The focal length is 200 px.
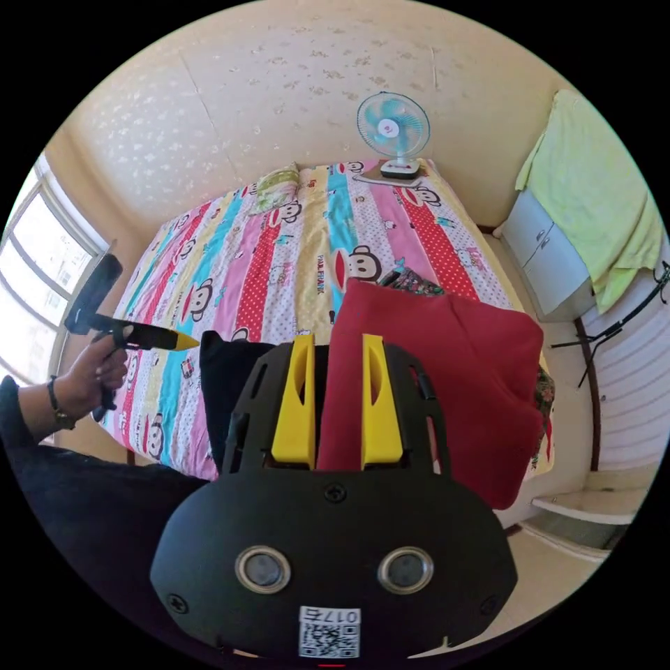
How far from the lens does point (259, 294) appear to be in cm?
59.8

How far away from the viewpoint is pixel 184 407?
0.500m

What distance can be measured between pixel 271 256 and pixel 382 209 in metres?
0.478

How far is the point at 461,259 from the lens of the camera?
0.527 metres

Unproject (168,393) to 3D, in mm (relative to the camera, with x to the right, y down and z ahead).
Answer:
(-593, 172, 527)

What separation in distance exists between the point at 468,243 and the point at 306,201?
72.2 centimetres

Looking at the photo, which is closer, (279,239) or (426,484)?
(426,484)

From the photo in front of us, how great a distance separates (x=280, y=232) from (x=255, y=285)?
0.280 m

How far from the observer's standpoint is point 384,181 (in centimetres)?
77.7

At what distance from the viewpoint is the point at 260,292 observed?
0.601 meters

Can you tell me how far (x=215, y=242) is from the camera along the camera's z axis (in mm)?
794

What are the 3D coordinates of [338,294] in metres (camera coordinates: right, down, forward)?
(-0.001, -0.140, 0.549)

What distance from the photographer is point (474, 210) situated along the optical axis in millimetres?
1144

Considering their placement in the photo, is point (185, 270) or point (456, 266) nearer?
point (456, 266)

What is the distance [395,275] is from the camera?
0.531 meters

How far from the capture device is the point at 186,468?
399 millimetres

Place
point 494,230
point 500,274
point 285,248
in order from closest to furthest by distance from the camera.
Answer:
point 500,274
point 285,248
point 494,230

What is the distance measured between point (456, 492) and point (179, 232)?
165.5 cm

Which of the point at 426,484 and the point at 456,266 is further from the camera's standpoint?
the point at 456,266

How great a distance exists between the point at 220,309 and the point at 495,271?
924 millimetres

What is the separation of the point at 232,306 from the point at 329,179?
86.5cm

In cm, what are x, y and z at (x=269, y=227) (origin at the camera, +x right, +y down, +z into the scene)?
(-30.3, -50.5, 74.9)

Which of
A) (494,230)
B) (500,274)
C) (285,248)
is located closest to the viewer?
(500,274)
